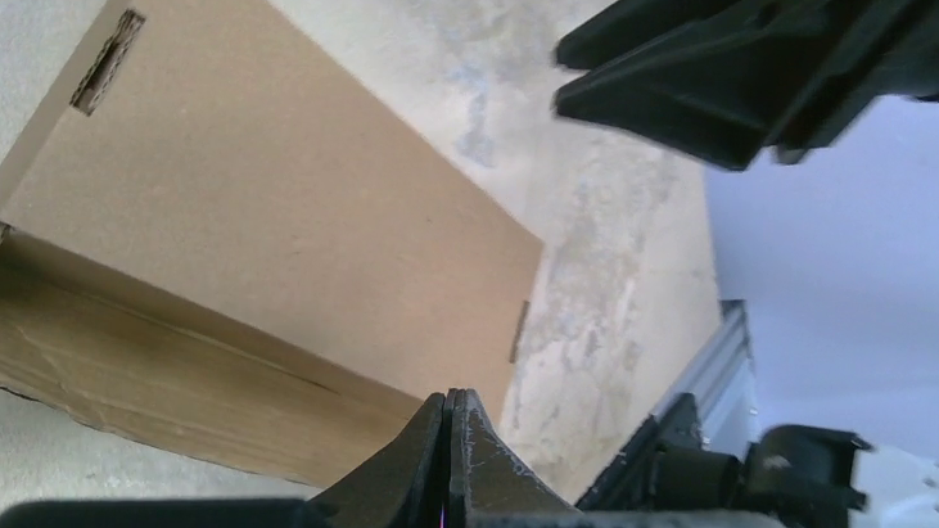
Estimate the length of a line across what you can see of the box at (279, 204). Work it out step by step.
Actual size ~ 12.8 cm
Endpoints: (176, 451), (337, 66)
Size in pixels = sqrt((337 - 176)**2 + (451 - 66)**2) = 417 px
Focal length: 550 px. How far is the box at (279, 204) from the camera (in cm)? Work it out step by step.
Distance = focal length * actual size / size in pixels = 550 * 12.8 / 417 = 16.9 cm
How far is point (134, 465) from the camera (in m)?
0.179
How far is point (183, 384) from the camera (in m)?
0.168
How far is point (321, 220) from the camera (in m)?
0.174
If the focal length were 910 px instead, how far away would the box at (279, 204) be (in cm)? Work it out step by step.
Distance = focal length * actual size / size in pixels = 910 * 12.8 / 417 = 27.9 cm
